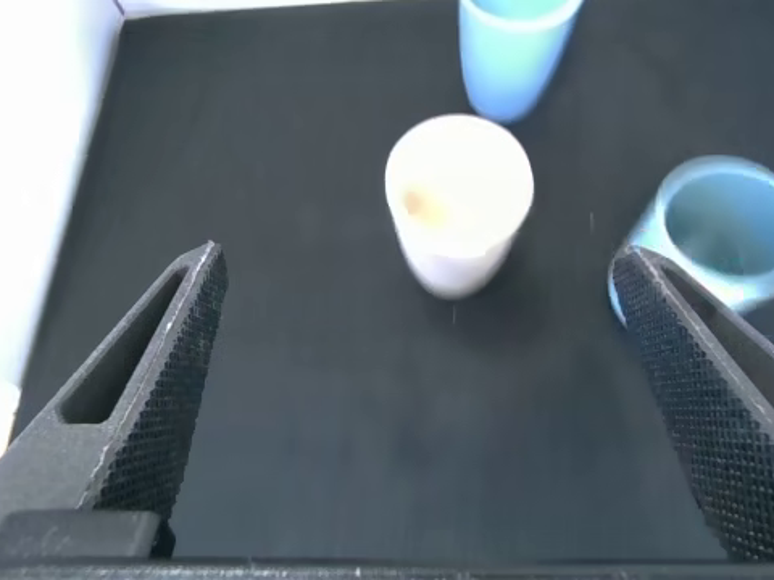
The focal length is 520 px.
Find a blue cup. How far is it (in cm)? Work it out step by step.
Pixel: (516, 31)
Endpoints: (461, 61), (558, 61)
Span in the image = 558 − 461 = 97 px
Actual span ≈ 6.6 cm
Distance = focal length × actual span / span in the image = 520 × 6.6 / 97 = 35.4 cm
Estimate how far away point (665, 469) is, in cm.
30.2
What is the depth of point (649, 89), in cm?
40.5
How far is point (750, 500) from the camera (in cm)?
7.8
